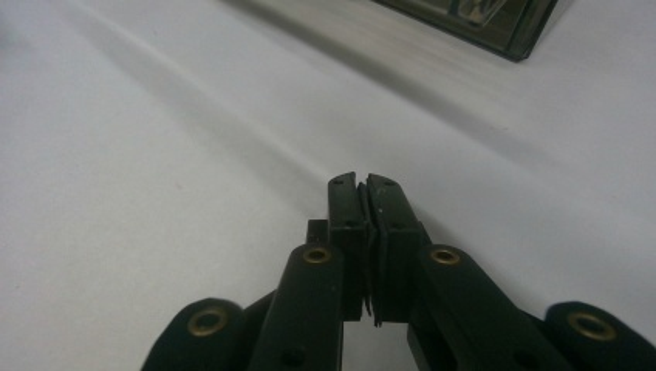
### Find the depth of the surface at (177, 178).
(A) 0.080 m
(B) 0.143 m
B

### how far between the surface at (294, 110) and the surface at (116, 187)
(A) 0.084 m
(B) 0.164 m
A

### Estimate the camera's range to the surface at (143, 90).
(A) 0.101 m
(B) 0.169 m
B

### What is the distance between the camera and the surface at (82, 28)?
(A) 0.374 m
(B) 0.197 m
B

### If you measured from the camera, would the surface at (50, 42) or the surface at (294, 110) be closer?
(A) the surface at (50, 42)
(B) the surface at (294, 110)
B

